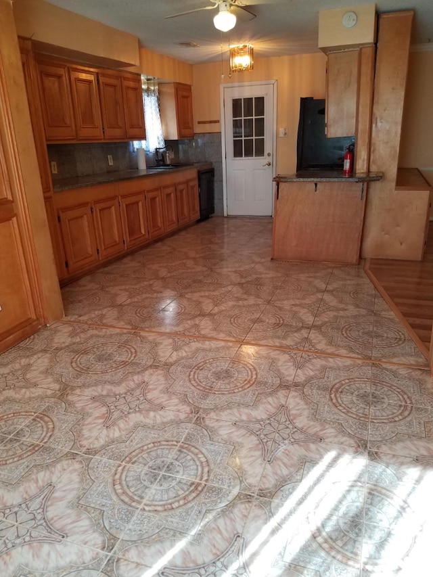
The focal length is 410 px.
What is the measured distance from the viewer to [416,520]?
1405 mm

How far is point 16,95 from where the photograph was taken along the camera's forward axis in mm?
2627

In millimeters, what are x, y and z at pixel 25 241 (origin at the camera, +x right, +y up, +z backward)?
(-1310, 325, -2820)

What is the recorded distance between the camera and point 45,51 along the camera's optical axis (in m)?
3.77

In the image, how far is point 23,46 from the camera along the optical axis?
3.22m

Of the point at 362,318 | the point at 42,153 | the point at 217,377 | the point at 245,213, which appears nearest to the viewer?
the point at 217,377

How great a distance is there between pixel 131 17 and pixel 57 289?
282 centimetres

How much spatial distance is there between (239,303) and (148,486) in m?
1.92

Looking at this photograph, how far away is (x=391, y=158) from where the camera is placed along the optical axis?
4211 millimetres

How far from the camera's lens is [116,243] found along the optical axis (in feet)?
15.2

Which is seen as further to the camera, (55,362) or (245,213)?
(245,213)

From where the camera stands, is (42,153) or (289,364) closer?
(289,364)

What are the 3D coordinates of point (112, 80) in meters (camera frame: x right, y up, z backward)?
(-1.17, 2.35, -4.65)

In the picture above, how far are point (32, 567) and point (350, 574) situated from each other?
3.24ft

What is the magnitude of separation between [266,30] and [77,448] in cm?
471

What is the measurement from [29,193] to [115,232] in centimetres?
182

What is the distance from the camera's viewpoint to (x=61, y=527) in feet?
4.68

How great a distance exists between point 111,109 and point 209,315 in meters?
2.93

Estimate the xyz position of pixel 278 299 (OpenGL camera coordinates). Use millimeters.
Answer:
(511, -89, -3398)

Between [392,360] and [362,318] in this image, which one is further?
[362,318]

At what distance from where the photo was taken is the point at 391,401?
2035 millimetres

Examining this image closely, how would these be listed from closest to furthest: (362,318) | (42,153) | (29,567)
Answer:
(29,567) < (362,318) < (42,153)

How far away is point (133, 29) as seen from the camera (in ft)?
14.6
